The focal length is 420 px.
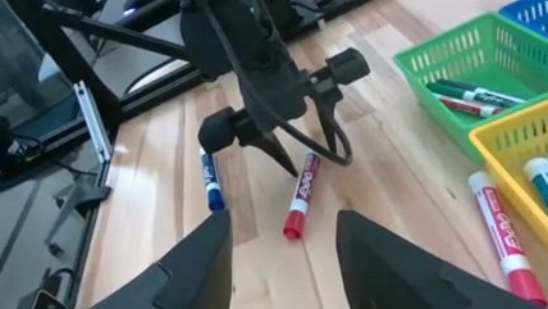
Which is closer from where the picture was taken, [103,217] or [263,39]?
[263,39]

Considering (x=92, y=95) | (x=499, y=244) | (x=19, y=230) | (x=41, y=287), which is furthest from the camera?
(x=19, y=230)

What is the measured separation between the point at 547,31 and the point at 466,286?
0.488m

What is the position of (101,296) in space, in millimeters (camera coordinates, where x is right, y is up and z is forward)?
(-192, -158, 449)

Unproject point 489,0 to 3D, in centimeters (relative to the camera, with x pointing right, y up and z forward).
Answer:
(28.5, 20.4, 56.8)

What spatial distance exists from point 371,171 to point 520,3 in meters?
0.232

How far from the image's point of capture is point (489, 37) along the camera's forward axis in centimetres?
45.4

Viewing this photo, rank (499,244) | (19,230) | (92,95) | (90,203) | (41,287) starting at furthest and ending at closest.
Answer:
(19,230)
(92,95)
(90,203)
(41,287)
(499,244)

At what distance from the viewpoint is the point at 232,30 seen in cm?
32.8

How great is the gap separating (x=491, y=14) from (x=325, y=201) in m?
0.259

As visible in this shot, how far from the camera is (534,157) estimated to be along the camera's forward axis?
34.4cm

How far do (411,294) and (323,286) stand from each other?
29.8 cm

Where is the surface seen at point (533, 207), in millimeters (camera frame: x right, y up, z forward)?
(167, -34, 280)

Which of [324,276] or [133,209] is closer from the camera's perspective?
[324,276]

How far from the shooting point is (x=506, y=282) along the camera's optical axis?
0.985 ft

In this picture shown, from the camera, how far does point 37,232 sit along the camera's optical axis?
221.6cm

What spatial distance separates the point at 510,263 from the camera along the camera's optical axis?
0.295 m

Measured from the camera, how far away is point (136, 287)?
6.5cm

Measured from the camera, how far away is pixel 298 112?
0.367 metres

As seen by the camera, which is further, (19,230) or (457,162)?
(19,230)

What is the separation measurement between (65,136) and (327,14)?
54.1 centimetres

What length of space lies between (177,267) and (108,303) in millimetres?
15

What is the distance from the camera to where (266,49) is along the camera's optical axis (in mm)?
346
